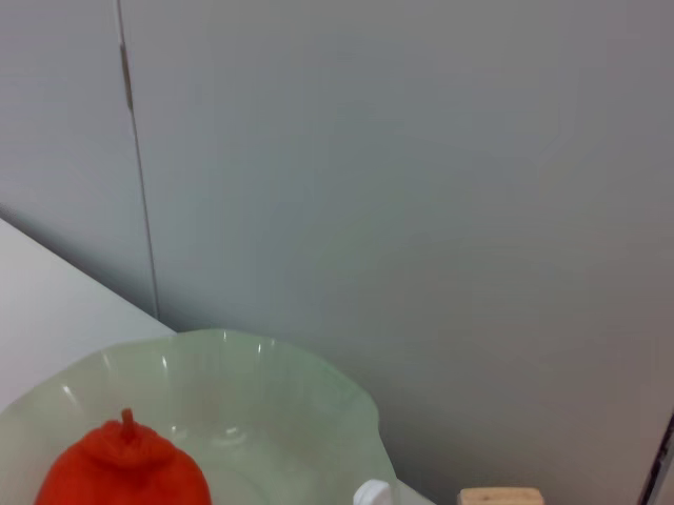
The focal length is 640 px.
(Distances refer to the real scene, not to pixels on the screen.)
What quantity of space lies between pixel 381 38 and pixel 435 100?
0.042 meters

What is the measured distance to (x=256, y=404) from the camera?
0.405 meters

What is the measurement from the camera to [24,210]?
25.81 inches

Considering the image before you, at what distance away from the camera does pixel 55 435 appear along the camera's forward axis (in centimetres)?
36.1

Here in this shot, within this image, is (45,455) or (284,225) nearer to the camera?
(45,455)

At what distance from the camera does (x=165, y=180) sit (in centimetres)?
48.2

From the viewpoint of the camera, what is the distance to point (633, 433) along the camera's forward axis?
320 mm

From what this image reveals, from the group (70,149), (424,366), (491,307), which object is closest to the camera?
(491,307)

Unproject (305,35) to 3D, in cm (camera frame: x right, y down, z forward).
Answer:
(-2.1, -12.0, 35.0)

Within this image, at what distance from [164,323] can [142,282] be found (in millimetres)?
41

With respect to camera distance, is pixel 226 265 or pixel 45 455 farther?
pixel 226 265

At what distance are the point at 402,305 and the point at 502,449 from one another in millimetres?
102

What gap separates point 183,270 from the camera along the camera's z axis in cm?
51.4

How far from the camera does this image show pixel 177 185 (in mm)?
475

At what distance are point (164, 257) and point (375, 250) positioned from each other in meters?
0.221

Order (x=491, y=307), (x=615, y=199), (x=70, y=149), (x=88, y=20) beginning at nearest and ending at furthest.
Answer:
(x=615, y=199), (x=491, y=307), (x=88, y=20), (x=70, y=149)

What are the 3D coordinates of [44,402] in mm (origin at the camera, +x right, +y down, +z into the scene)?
(-170, 84, 366)

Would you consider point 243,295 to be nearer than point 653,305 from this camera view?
No

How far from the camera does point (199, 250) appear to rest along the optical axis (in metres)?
0.490

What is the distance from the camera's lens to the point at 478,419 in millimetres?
379

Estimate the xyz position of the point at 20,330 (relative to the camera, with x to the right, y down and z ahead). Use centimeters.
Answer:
(-25.3, 6.0, 50.4)

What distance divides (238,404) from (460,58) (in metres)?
0.249

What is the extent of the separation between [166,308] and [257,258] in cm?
14.5
